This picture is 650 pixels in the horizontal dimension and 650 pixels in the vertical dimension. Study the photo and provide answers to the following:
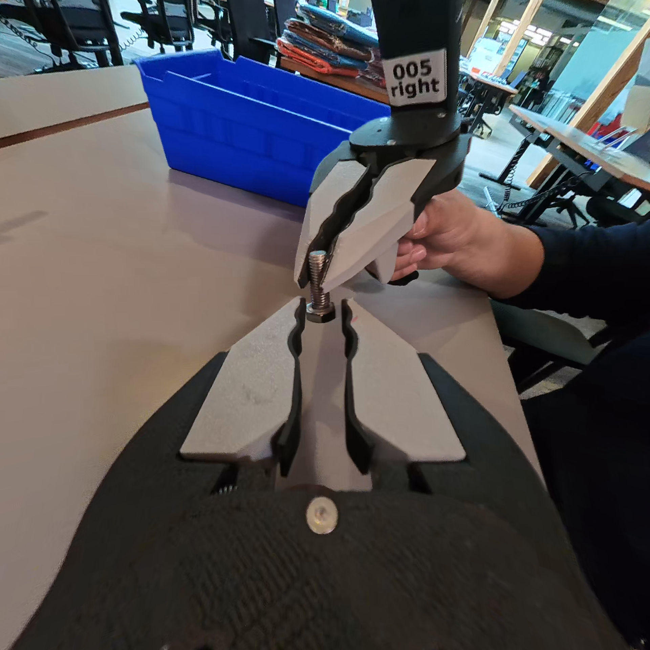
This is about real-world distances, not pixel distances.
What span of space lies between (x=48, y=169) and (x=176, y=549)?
16.78 inches

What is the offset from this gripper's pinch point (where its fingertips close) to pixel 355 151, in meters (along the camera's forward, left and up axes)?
(0.035, -0.022, 0.104)

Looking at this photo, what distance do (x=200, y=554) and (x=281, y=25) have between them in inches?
121.00

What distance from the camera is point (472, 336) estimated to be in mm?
281

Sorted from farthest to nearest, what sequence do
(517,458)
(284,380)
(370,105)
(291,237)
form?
1. (370,105)
2. (291,237)
3. (284,380)
4. (517,458)

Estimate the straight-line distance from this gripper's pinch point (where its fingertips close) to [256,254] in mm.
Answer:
161

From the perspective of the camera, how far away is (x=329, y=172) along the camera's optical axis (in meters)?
0.179

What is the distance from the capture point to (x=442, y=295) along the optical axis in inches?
12.40

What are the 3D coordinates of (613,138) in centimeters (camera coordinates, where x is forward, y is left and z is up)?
(238.2, -252.4, 162.8)

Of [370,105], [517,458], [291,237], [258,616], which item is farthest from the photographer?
[370,105]

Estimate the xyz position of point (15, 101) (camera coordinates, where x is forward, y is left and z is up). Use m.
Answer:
(0.375, 0.427, 0.307)

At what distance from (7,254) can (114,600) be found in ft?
0.966

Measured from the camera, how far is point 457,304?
31.0cm

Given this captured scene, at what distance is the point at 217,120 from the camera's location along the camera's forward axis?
0.981ft

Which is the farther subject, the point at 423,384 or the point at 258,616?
the point at 423,384

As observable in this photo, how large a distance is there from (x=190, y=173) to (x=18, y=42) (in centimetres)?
450.1

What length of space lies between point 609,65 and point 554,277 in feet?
19.709

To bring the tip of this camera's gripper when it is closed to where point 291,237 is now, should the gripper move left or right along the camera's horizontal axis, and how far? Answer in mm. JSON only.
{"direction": "left", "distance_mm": 39}

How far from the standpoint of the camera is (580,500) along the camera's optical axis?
0.235 metres

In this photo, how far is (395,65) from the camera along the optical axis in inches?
6.73

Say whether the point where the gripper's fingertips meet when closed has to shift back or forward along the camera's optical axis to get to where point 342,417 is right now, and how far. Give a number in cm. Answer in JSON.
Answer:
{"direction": "forward", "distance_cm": 3.9}

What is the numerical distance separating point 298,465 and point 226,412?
0.111 metres

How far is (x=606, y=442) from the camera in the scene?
0.242m

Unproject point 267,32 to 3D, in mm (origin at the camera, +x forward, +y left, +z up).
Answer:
(1827, 387, 1960)

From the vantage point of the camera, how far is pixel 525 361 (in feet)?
1.506

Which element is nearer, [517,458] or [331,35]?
[517,458]

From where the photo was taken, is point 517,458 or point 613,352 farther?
point 613,352
